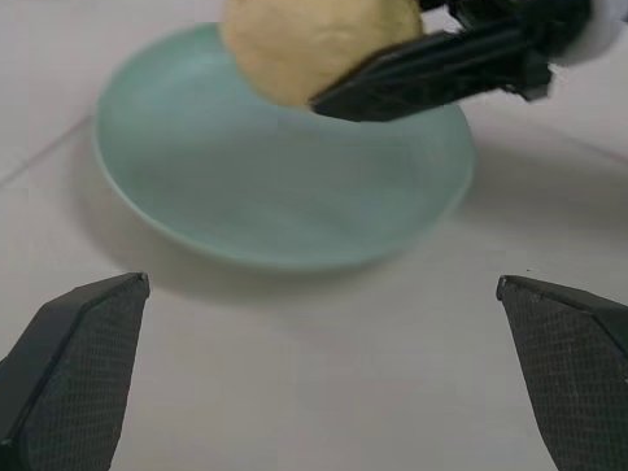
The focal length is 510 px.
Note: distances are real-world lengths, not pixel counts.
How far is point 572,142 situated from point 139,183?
0.829ft

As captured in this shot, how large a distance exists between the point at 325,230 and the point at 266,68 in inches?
3.38

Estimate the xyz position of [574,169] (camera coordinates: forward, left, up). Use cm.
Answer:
(30.4, -14.9, 3.8)

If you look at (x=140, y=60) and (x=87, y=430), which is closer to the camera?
(x=87, y=430)

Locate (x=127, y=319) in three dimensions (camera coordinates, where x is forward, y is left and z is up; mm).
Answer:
(89, 33, -15)

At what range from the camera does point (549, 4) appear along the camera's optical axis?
0.168m

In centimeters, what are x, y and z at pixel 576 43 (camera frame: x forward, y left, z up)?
(17.7, -8.7, 6.4)

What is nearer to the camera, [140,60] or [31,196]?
[31,196]

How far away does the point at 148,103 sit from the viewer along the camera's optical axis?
0.280 m

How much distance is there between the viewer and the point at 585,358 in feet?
0.256

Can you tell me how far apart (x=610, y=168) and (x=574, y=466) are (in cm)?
27.5

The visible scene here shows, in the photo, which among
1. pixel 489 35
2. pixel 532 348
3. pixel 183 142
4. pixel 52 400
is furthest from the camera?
pixel 183 142

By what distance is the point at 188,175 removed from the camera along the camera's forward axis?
0.828 ft

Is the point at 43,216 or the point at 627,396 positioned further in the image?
the point at 43,216

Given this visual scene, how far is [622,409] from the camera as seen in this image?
70 millimetres

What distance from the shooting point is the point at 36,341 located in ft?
0.218

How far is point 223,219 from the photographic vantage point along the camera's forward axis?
23.6 cm

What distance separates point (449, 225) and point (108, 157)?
0.555 feet

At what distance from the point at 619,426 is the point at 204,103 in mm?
265

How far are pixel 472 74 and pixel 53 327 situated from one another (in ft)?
0.502

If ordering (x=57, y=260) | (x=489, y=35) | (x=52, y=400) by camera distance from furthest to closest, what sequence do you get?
1. (x=57, y=260)
2. (x=489, y=35)
3. (x=52, y=400)

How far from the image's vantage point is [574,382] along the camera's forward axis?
0.081m

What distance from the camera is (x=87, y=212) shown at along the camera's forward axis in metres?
0.235
